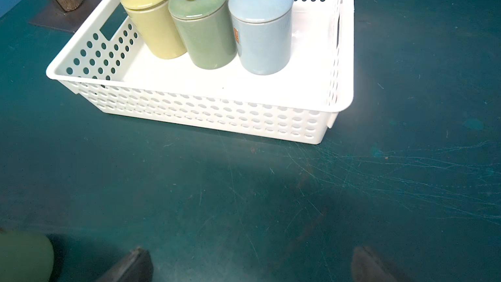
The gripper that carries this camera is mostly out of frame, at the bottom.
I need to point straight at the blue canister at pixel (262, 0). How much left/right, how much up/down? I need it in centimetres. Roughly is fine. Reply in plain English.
The end effector points straight at the blue canister at pixel (262, 0) after shifting 1 centimetre right and 11 centimetres up.
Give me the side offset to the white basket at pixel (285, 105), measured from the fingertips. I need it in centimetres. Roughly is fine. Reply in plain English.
To line the gripper up with the white basket at pixel (285, 105), it needs to move 4 centimetres right.
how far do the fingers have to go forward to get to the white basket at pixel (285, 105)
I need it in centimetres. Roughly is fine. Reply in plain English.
The forward offset of the white basket at pixel (285, 105) from the gripper's fingertips along the approach axis is 14 centimetres.
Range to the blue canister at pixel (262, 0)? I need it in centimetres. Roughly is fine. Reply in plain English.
The range from the camera to the blue canister at pixel (262, 0) is 26 centimetres.
